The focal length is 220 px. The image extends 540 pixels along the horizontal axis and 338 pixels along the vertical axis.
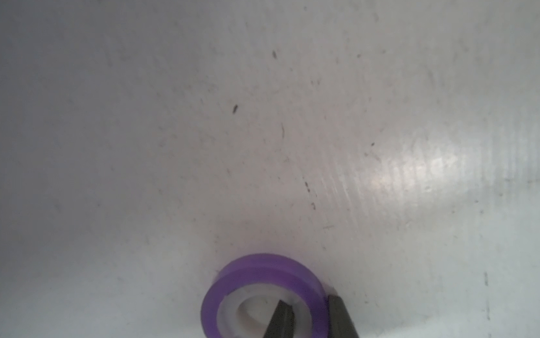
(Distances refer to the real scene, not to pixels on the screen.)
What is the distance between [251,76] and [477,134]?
0.245 ft

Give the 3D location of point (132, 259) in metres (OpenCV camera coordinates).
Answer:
(-0.056, 0.035, 0.096)

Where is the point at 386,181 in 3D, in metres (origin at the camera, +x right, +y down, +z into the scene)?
(0.041, 0.004, 0.072)

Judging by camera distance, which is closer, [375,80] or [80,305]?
[375,80]

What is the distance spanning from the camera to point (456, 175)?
6.8cm

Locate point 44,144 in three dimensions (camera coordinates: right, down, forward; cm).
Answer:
(-7.9, -0.8, 8.7)

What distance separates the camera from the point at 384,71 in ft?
0.208

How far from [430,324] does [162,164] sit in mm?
124

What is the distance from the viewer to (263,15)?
0.065 meters

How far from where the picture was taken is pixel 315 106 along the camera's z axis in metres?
0.069

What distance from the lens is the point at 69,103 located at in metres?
0.082

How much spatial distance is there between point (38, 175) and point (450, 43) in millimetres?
146

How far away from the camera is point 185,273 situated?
0.310 ft

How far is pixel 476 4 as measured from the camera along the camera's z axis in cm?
5.5

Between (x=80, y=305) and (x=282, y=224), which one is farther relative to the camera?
(x=80, y=305)

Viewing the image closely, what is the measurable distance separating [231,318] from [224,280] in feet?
0.067

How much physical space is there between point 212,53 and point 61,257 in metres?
0.102

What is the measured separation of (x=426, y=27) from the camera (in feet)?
0.192

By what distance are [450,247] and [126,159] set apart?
124 mm

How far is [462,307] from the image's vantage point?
8.0 centimetres

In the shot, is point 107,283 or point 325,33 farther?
point 107,283
